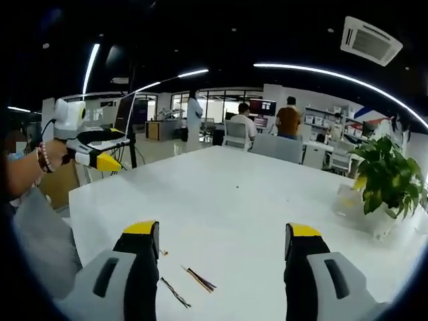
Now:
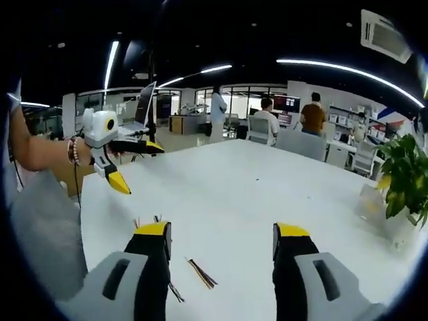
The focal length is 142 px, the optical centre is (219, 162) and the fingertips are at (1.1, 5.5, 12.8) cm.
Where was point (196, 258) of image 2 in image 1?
[193, 266]
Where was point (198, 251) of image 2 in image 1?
[194, 258]
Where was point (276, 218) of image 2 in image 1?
[262, 221]
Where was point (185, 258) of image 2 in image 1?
[183, 267]
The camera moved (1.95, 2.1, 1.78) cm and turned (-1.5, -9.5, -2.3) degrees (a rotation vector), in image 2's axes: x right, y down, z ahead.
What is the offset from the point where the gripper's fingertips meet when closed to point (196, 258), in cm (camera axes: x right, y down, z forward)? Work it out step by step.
Match in image 1: (193, 266)
Lens distortion: too large to triangulate
Depth by eye ~ 21.4 cm
Right of the camera ~ -4.1 cm
Down from the camera ~ 17.5 cm
Offset = (right, down, depth) - fingertips = (-4.1, 17.5, 21.4) - (1.1, 5.5, 12.8) = (-5.2, 12.0, 8.6) cm
Is that point where the fingertips would close? no
